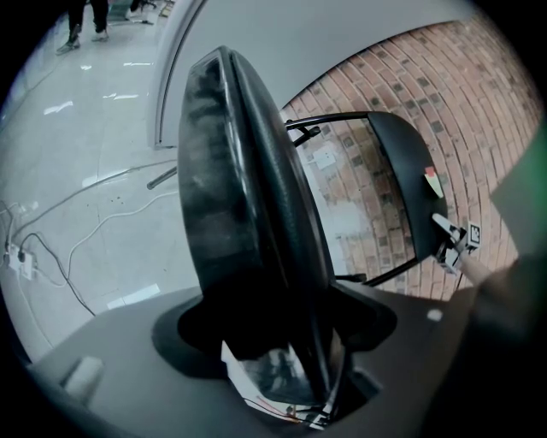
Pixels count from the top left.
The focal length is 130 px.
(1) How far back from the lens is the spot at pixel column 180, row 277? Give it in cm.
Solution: 40.3
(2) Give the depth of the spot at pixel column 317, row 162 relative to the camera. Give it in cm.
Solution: 54.2
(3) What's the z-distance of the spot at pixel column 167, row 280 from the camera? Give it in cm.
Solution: 37.0
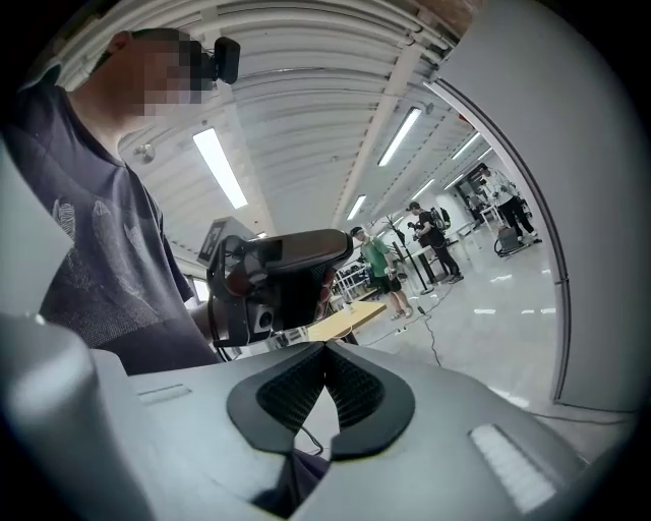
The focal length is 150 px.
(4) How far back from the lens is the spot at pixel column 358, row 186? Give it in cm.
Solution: 341.3
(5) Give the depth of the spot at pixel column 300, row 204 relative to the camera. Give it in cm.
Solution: 315.1
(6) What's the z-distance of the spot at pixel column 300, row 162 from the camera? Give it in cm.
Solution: 214.2
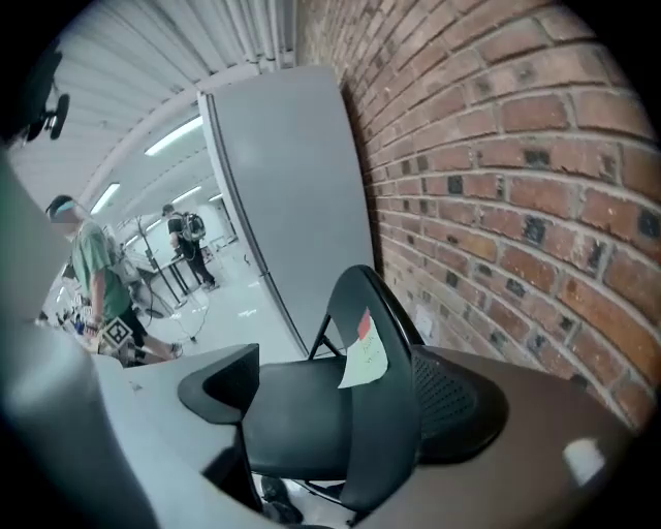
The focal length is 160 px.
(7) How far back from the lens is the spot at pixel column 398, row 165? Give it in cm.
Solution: 42.2
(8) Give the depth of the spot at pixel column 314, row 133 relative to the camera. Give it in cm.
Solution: 47.7
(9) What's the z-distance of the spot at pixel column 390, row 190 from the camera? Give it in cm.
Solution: 51.7
